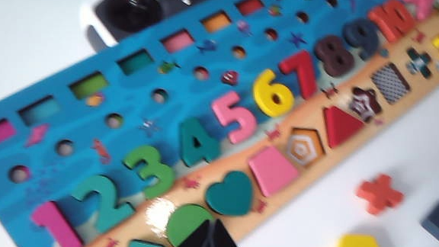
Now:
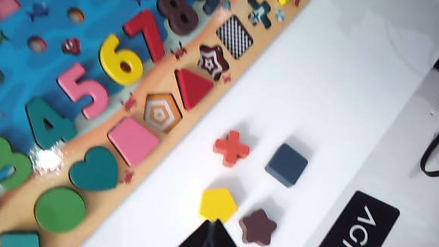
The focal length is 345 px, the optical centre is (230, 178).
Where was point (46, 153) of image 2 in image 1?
[189, 170]
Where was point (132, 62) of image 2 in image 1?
[283, 96]
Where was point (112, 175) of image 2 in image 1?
[245, 202]
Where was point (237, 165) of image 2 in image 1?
[385, 215]
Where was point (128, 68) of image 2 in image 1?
[279, 100]
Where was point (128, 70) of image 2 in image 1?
[279, 102]
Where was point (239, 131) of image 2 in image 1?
[391, 176]
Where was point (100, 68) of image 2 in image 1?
[253, 98]
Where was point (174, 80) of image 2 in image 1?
[321, 117]
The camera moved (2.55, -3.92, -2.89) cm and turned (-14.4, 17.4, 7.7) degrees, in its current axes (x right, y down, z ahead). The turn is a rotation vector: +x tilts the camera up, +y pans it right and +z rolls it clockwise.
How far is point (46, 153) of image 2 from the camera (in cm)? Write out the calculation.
Match in image 1: (189, 170)
Lens distortion: small
Corrected for the turn = (189, 170) rotated by (14.4, -17.4, -7.7) degrees = (64, 90)
Disparity in y = 90 - 153 = -63 px
Pixels from centre = 90 - 178 = -88 px
Depth = (focal length * move down - pixels from centre * move ahead) / disparity = (345 * (-3.92) - (-88) * (-2.89)) / (-63) = (-1352.4 - 254.32) / (-63) = -1606.72 / (-63) = 25.5 cm
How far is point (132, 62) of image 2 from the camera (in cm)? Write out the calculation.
Match in image 1: (283, 96)
Lens distortion: small
Corrected for the turn = (283, 96) rotated by (14.4, -17.4, -7.7) degrees = (158, -5)
Disparity in y = -5 - 62 = -67 px
Pixels from centre = -5 - 178 = -183 px
Depth = (focal length * move down - pixels from centre * move ahead) / disparity = (345 * (-3.92) - (-183) * (-2.89)) / (-67) = (-1352.4 - 528.87) / (-67) = -1881.27 / (-67) = 28.1 cm
